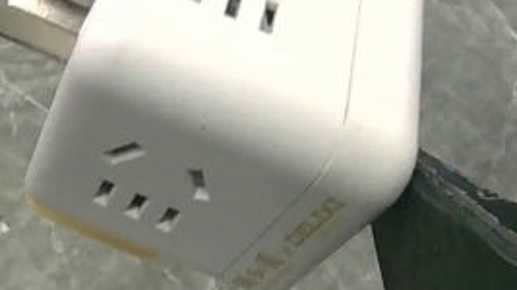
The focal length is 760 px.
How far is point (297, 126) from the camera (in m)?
0.116
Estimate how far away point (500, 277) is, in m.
0.087
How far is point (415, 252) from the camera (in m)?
0.118
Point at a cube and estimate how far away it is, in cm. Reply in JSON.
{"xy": [219, 109], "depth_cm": 11.5}
